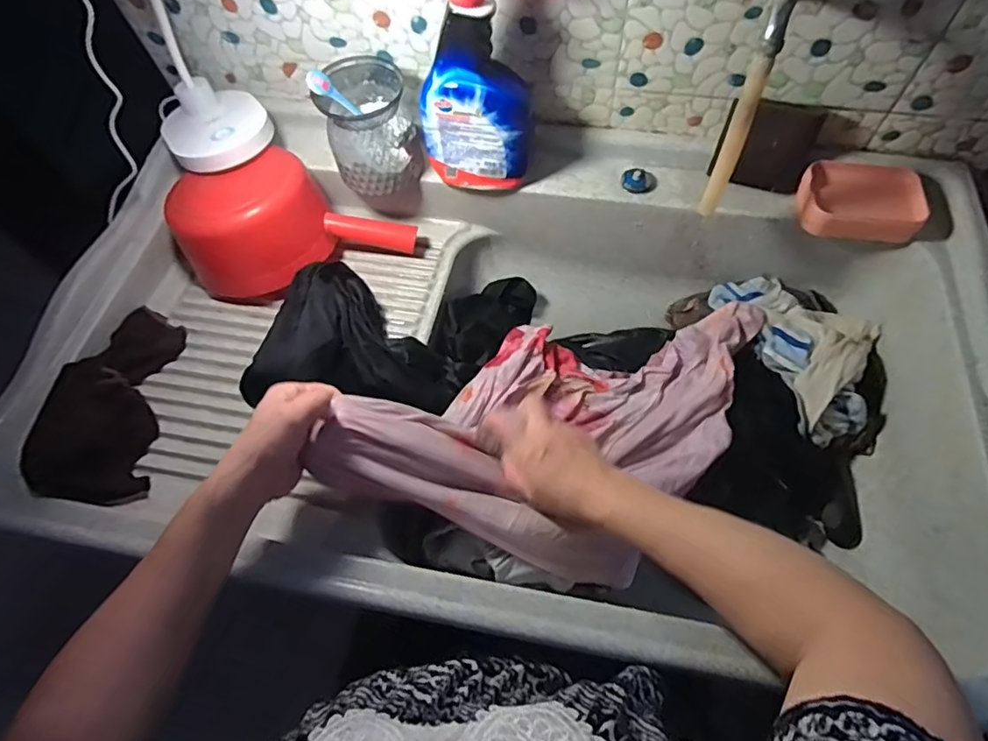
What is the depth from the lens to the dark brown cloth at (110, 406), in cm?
58.3
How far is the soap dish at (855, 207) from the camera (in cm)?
64.2
